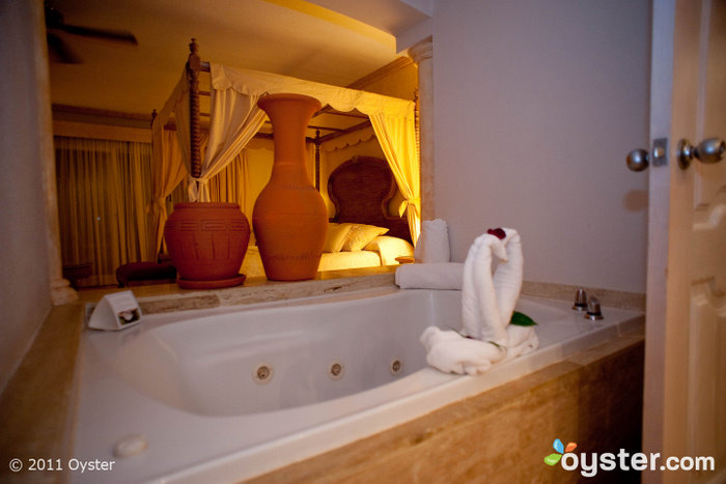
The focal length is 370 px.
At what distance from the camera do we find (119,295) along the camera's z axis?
4.04 feet

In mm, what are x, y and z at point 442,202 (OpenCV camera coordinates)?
(474, -235, 2191)

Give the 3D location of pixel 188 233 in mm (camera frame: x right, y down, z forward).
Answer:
(-716, -34, 1503)

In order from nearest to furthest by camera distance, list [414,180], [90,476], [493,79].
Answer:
[90,476]
[493,79]
[414,180]

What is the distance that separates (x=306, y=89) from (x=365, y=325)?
2.46 meters

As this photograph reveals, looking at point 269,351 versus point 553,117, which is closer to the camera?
point 269,351

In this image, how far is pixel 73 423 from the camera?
0.55 m

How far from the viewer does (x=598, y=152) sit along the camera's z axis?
1452mm

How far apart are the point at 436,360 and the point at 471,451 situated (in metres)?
0.18

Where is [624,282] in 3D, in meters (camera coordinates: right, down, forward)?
(0.99, 0.15, 1.39)

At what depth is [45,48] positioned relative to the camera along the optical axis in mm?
1531

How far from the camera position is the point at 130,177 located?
6.60 meters

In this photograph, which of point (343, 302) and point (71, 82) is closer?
point (343, 302)

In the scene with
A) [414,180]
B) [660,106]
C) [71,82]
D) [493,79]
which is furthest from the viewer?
[71,82]

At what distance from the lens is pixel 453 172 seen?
2.09 m

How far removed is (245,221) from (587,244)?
4.80 ft

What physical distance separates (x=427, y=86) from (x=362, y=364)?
5.54 ft

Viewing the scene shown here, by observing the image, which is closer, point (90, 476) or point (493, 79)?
point (90, 476)

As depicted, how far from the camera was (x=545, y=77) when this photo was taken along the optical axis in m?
1.61

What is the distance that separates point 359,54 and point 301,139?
9.75ft

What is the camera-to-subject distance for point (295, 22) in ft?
11.8

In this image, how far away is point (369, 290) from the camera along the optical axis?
1.84m

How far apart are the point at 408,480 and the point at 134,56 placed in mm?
5174
